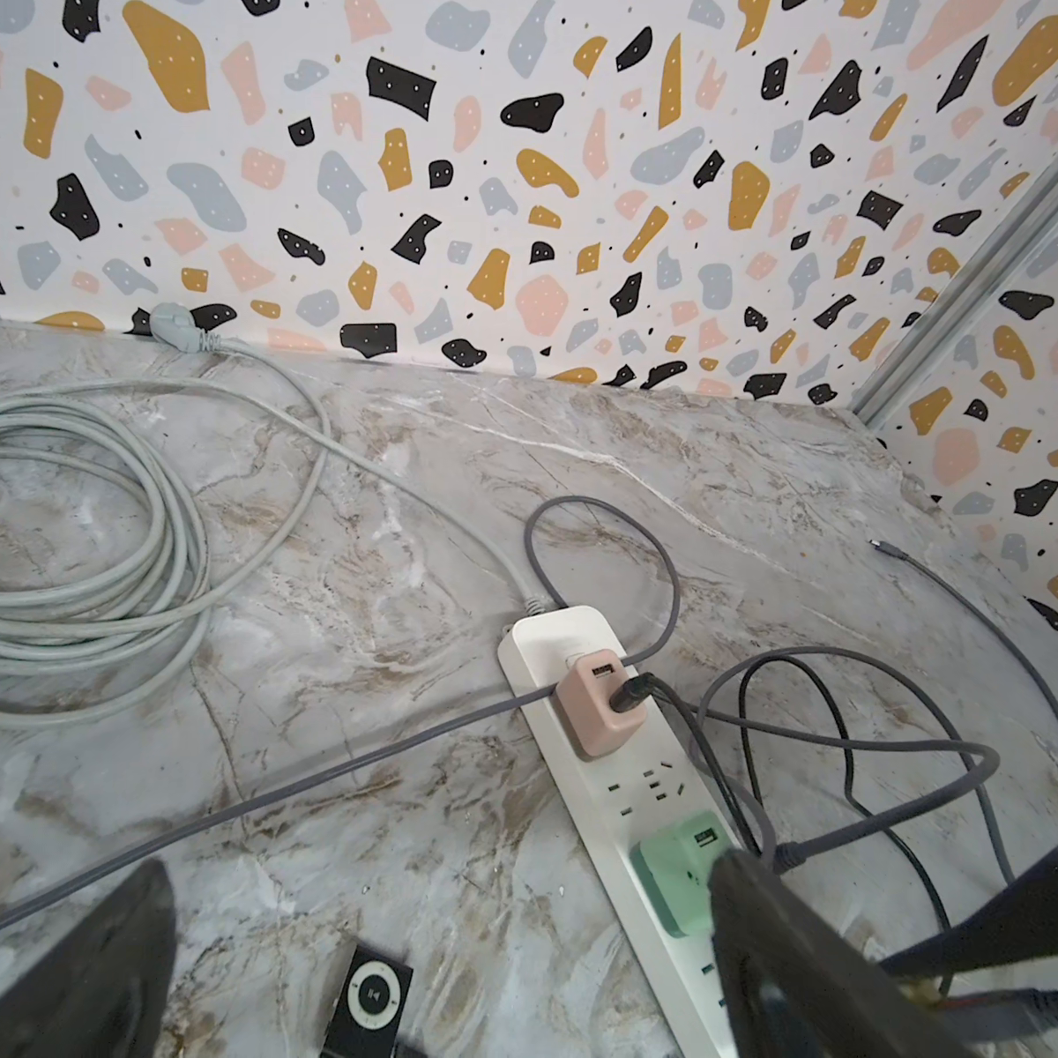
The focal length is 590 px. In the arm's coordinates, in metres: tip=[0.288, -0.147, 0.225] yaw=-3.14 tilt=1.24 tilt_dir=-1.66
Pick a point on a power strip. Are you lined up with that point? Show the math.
Power strip: pixel (629, 791)
Going straight down, the gripper lands at: (305, 1050)
Gap right in the image ~ 0.156 m
Gap up in the image ~ 0.105 m
Image right, in the arm's axes = (cos(yaw), sin(yaw)) = (cos(-3.14), sin(-3.14)) = (-1.000, -0.002)
Image up, in the arm's axes = (-sin(yaw), cos(yaw)) = (0.002, -1.000)
Move = gap right * image right + gap up * image up = 0.156 * (-1.000, -0.002) + 0.105 * (0.002, -1.000) = (-0.156, -0.105) m
Target = tip + move = (0.288, -0.147) + (-0.156, -0.105) = (0.132, -0.252) m
Distance to move = sqrt((-0.156)**2 + (-0.105)**2) = 0.188 m
Lined up (within 0.02 m)? 0.188 >= 0.02, so no
